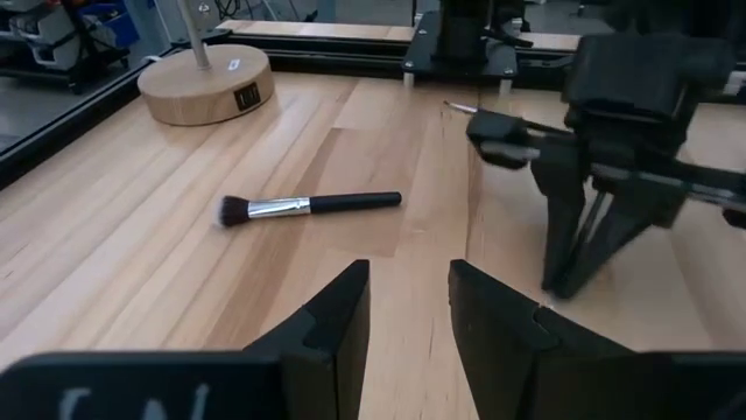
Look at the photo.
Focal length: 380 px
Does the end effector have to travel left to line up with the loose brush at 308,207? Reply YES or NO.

YES.

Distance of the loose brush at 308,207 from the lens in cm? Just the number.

27.8

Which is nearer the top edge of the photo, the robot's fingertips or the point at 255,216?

The point at 255,216.

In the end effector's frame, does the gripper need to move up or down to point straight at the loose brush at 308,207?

down

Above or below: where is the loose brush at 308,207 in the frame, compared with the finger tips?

Above.

